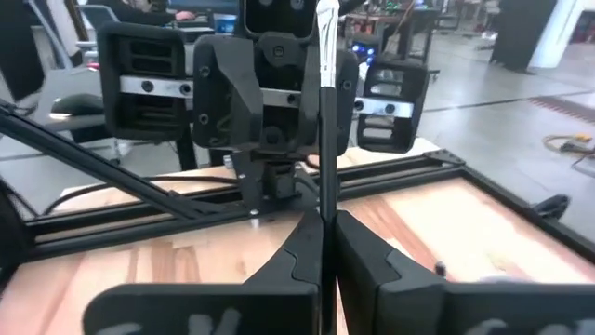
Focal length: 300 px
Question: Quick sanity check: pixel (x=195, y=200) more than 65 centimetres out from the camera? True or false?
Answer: false

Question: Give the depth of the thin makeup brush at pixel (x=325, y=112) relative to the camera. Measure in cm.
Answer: ~10.5 centimetres

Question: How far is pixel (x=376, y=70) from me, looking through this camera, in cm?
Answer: ~17.9 centimetres

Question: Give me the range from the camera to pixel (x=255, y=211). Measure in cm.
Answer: ~46.5 centimetres

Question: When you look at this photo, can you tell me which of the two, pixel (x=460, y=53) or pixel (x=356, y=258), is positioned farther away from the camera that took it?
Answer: pixel (x=460, y=53)

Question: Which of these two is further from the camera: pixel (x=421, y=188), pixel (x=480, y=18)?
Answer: pixel (x=480, y=18)

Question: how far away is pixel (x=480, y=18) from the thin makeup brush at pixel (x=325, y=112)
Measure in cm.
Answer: ~613.0 centimetres

